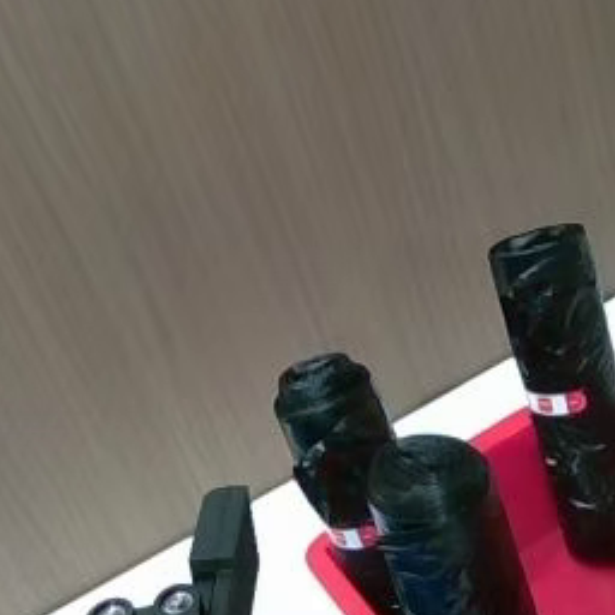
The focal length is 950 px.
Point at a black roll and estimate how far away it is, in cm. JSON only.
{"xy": [448, 544], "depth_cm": 29.1}
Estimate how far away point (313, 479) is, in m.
0.372
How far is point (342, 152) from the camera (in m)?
0.585
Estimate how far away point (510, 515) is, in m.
0.477
